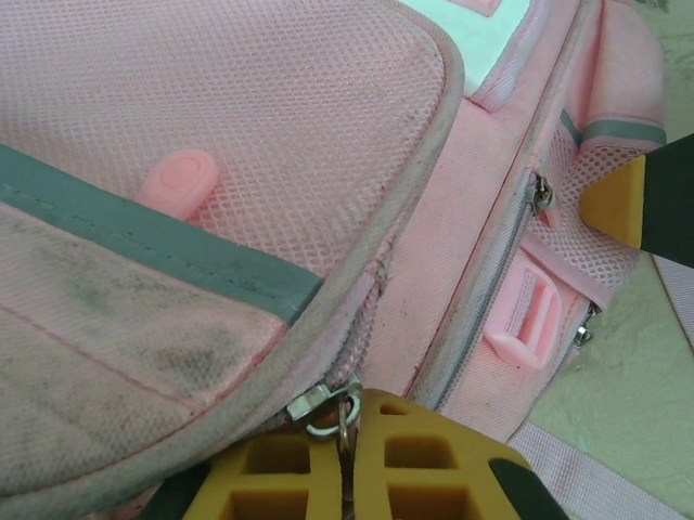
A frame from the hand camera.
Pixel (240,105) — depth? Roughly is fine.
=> 9 centimeters
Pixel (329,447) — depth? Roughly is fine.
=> 7 centimeters
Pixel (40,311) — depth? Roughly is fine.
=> 7 centimeters
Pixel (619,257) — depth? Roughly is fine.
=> 15 centimeters
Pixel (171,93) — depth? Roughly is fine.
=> 9 centimeters
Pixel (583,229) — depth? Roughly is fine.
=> 16 centimeters
